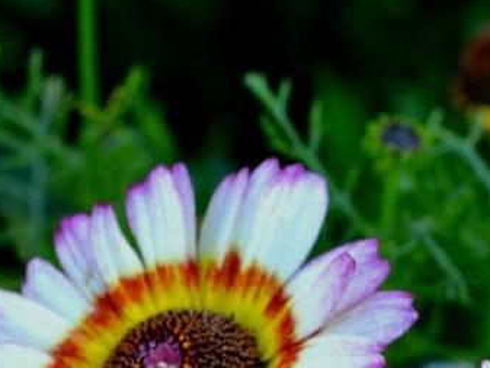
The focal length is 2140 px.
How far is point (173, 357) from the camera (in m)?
0.274
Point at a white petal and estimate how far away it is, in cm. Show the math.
Pixel: (281, 218)
Endpoints: (263, 268), (298, 165)
Span in pixels = sqrt((298 - 263)^2 + (268 - 165)^2) = 109 px
Physical span ≈ 1.4 cm
Depth = focal length * physical span / span in pixels = 2140 * 1.4 / 109 = 27.5 cm
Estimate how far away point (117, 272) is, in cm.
28.3
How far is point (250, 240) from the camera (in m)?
0.280
